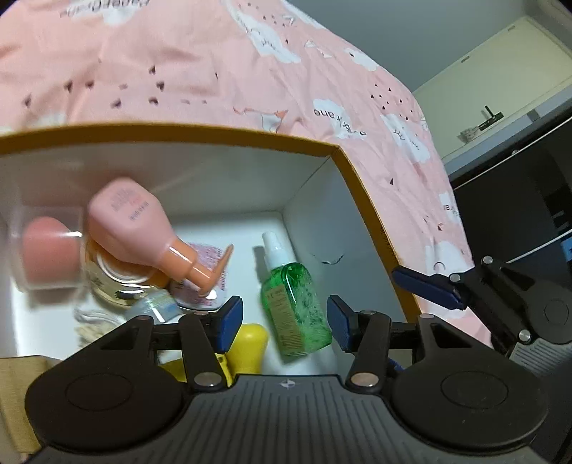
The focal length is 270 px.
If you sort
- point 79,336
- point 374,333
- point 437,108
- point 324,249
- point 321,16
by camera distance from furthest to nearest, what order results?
point 437,108, point 321,16, point 324,249, point 79,336, point 374,333

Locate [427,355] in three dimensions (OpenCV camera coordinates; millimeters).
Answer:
(41, 34, 65)

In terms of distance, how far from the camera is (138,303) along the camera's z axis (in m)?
0.156

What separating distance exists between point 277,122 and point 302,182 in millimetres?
119

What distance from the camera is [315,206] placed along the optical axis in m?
0.262

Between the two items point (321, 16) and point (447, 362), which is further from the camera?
point (321, 16)

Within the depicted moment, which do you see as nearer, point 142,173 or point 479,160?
point 142,173

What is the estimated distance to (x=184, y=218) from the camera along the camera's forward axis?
0.235 metres

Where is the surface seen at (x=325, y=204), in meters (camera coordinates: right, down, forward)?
(0.036, -0.033, 0.251)

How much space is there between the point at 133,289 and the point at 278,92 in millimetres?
380

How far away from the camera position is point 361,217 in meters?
0.220

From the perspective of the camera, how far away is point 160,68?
0.271m

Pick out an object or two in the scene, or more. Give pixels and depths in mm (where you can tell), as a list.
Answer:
- clear glass jar (107, 285)
- peach-pink pump bottle (132, 221): 146 mm
- open cardboard box (360, 199): 219 mm
- green translucent spray bottle (293, 303): 217 mm

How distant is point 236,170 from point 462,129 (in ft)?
7.248

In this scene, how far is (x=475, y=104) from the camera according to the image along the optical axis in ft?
5.120

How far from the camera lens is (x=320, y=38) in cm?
74.5

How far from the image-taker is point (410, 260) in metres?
0.314

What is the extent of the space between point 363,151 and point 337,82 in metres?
0.278
